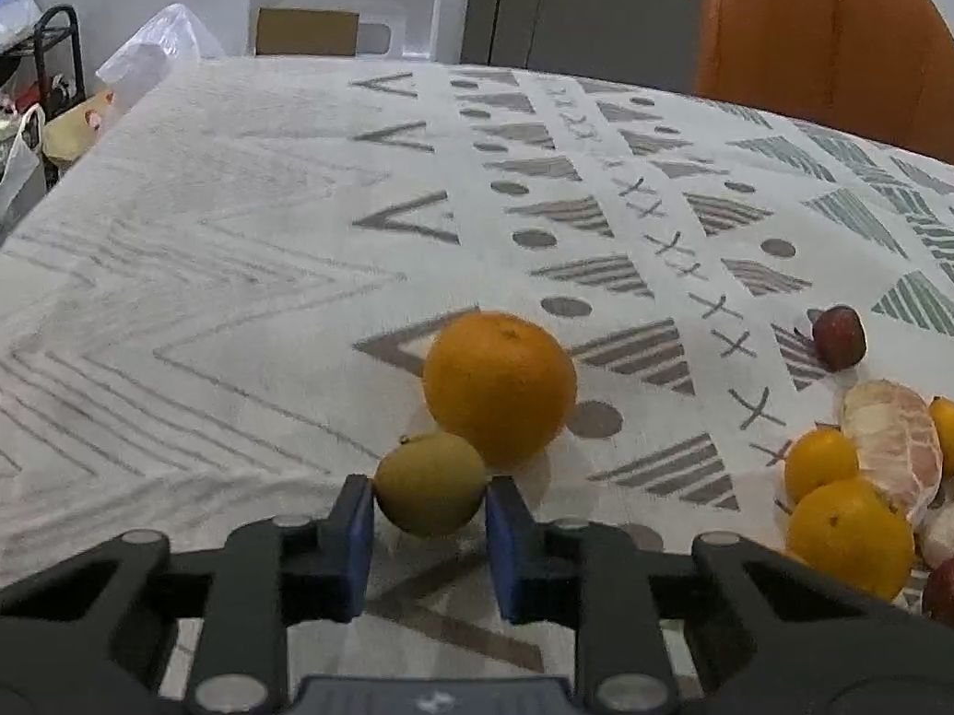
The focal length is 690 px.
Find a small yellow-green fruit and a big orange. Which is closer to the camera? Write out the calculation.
Small yellow-green fruit: pixel (432, 483), depth ≈ 14.6 cm
Big orange: pixel (499, 386), depth ≈ 17.7 cm
Comparison: 14.6 < 17.7
Closer to the camera: small yellow-green fruit
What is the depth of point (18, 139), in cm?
125.7
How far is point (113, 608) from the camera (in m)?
0.072
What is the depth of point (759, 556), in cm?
8.9
